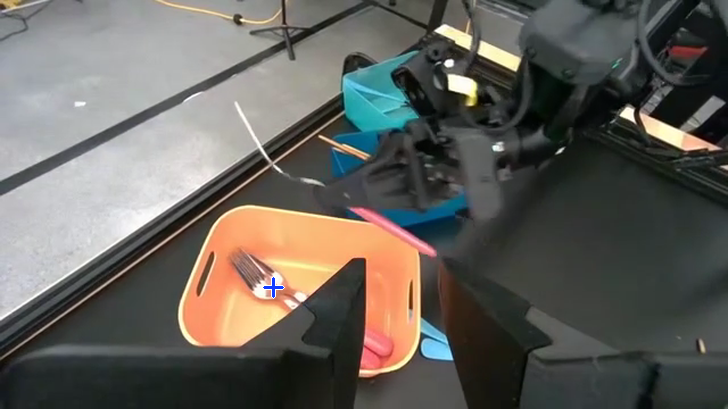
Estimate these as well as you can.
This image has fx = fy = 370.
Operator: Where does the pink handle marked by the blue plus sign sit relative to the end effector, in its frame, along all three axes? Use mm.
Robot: left: 111, down: 158, forward: 242
